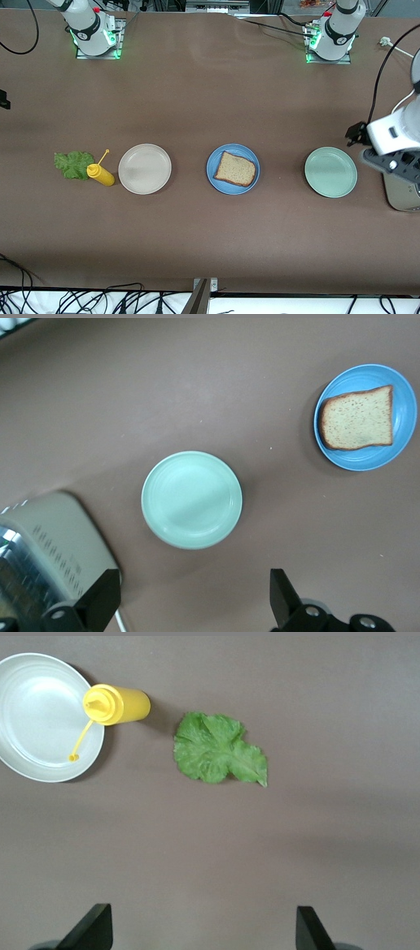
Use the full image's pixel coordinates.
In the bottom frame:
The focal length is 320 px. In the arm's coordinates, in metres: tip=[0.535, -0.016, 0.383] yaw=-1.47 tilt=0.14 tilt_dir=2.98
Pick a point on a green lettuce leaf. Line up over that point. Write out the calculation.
Green lettuce leaf: at (219, 749)
Going straight down, the gripper lands at: (227, 777)
Error right in the image ≈ -0.011 m
Error up in the image ≈ 0.048 m
Image right, in the arm's axes = (cos(yaw), sin(yaw)) = (cos(-1.47), sin(-1.47)) = (0.101, -0.995)
Image up, in the arm's axes = (-sin(yaw), cos(yaw)) = (0.995, 0.101)
Move = error right × image right + error up × image up = -0.011 × (0.101, -0.995) + 0.048 × (0.995, 0.101) = (0.047, 0.016) m
New position = tip + move = (0.535, -0.016) + (0.047, 0.016) = (0.582, 0.000) m
Length of the move = √(0.047² + 0.016²) = 0.050 m
Lined up already (within 0.02 m)? 0.050 ≥ 0.02, so no
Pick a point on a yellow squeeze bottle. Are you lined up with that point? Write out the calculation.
Yellow squeeze bottle: at (120, 703)
Going straight down, the gripper lands at: (227, 777)
Error right in the image ≈ -0.122 m
Error up in the image ≈ 0.116 m
Image right, in the arm's axes = (cos(yaw), sin(yaw)) = (cos(-1.47), sin(-1.47)) = (0.101, -0.995)
Image up, in the arm's axes = (-sin(yaw), cos(yaw)) = (0.995, 0.101)
Move = error right × image right + error up × image up = -0.122 × (0.101, -0.995) + 0.116 × (0.995, 0.101) = (0.103, 0.133) m
New position = tip + move = (0.535, -0.016) + (0.103, 0.133) = (0.638, 0.117) m
Length of the move = √(0.103² + 0.133²) = 0.168 m
Lined up (within 0.02 m)? 0.168 ≥ 0.02, so no
